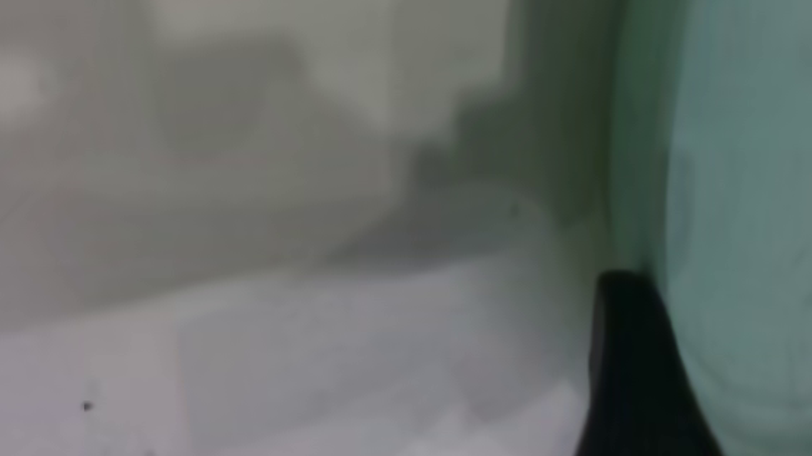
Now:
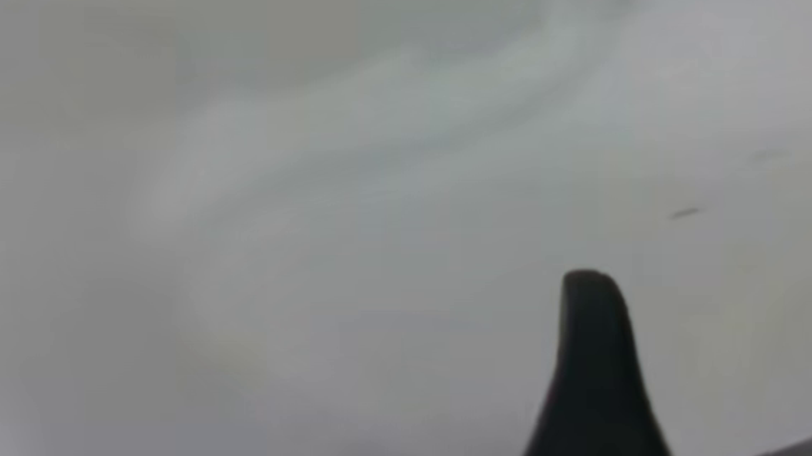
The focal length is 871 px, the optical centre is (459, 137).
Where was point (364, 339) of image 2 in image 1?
out of view
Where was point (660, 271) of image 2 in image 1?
out of view
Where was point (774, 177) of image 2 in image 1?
out of view
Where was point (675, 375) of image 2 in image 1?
out of view
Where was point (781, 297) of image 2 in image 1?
out of view
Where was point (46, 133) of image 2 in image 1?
out of view
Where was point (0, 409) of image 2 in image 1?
out of view
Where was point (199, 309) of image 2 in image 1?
out of view
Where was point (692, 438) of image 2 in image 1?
out of view
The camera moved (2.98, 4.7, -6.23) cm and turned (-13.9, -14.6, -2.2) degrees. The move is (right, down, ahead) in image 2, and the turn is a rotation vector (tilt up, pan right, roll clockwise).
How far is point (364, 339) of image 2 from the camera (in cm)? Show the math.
Same point in image 1: out of view, so can't triangulate
Depth by eye ≈ 25.6 cm
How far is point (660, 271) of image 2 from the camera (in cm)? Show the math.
Same point in image 1: out of view, so can't triangulate
Depth by eye ≈ 27.9 cm
